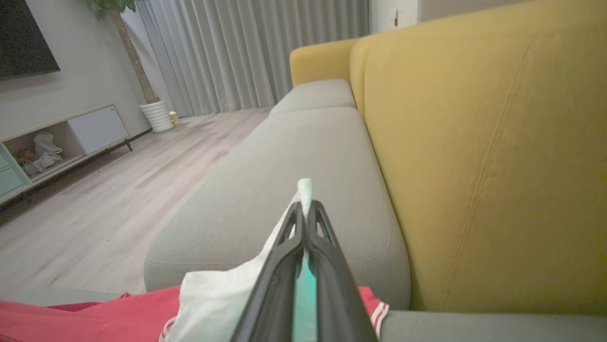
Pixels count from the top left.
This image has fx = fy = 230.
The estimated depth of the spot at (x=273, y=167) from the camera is 68.9 cm.
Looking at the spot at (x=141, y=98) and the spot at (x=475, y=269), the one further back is the spot at (x=141, y=98).
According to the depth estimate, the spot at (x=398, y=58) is 58.8 cm from the camera.
